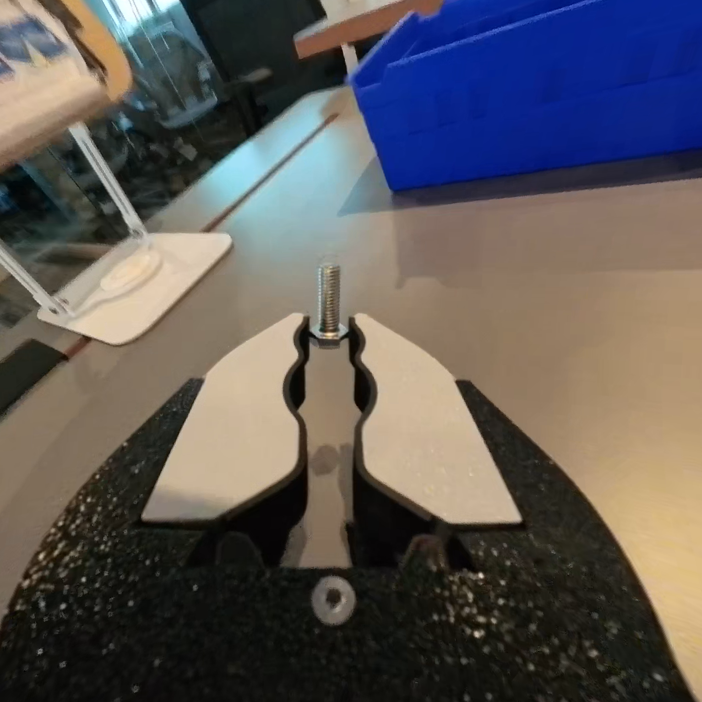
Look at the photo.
Input: closer to camera: the silver bolt located at (329,302) or the spot at pixel (388,322)?
[A] the spot at pixel (388,322) [B] the silver bolt located at (329,302)
Output: [B] the silver bolt located at (329,302)
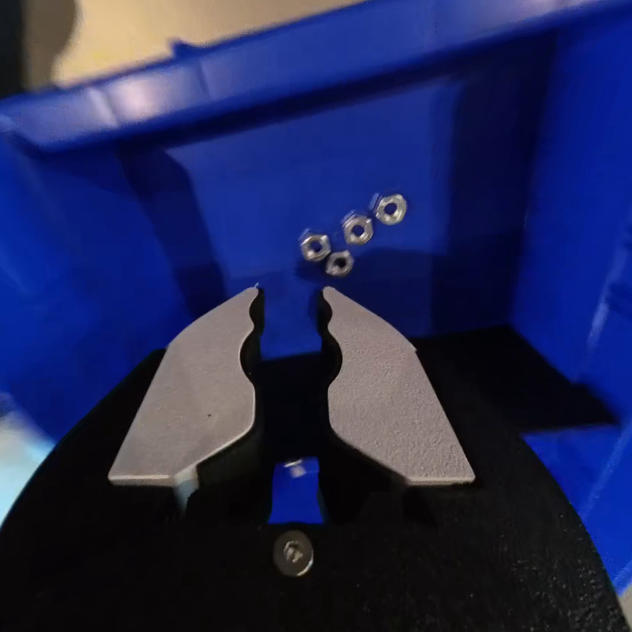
Input: closer to camera: the blue bin located at (326,61) or the spot at pixel (308,488)?
[A] the blue bin located at (326,61) [B] the spot at pixel (308,488)
Output: [A] the blue bin located at (326,61)
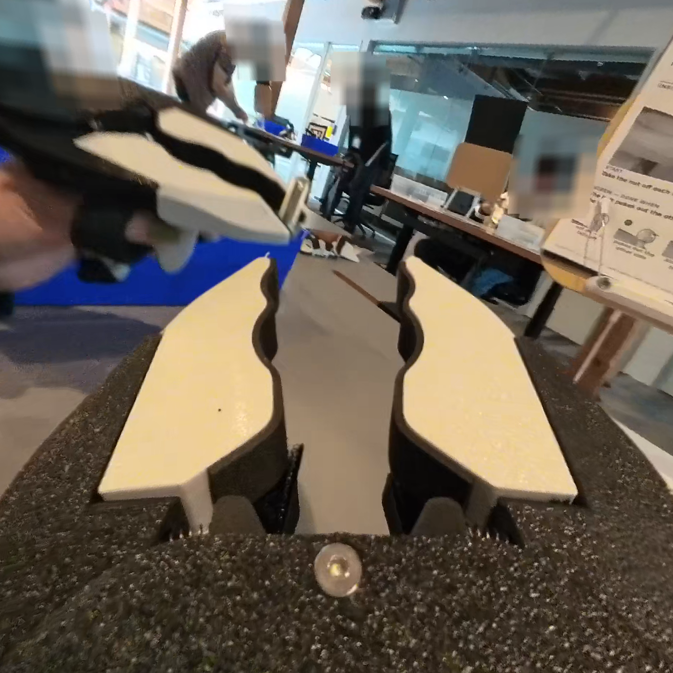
Input: closer to camera: the spot at pixel (78,261) or the bolt located at (294,201)?
[A] the bolt located at (294,201) [B] the spot at pixel (78,261)
Output: [A] the bolt located at (294,201)
